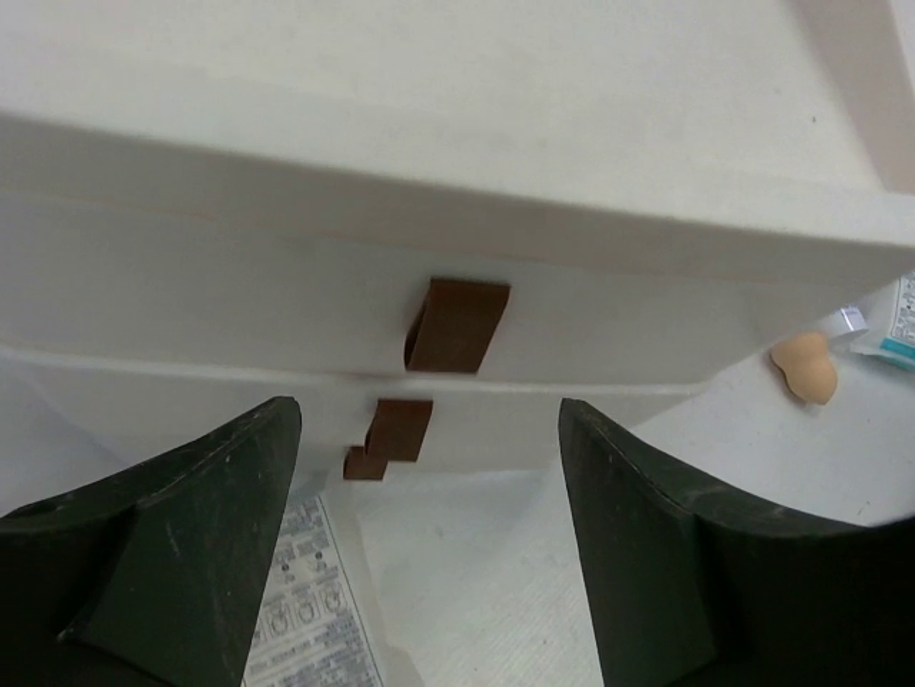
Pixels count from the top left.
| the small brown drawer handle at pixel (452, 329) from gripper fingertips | 2 cm |
